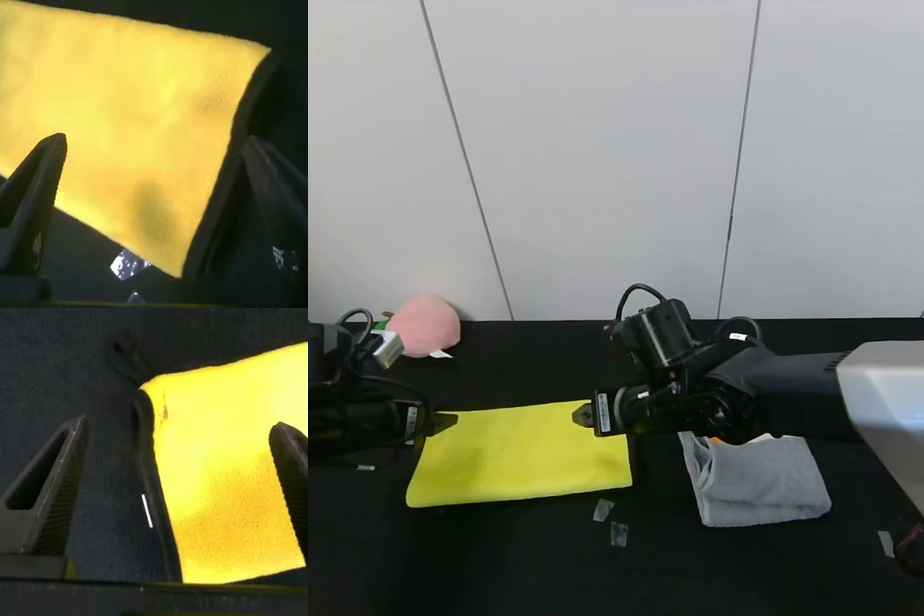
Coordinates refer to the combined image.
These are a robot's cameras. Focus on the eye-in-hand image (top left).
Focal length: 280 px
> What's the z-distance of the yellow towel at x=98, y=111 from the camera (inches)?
around 7.5 in
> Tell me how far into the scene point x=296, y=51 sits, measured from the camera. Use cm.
around 16.7 cm
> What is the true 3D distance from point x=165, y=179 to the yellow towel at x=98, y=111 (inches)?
around 2.6 in
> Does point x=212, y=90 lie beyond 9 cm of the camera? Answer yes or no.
yes
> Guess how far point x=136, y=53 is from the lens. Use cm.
around 18.0 cm
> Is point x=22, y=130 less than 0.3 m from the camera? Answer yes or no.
yes
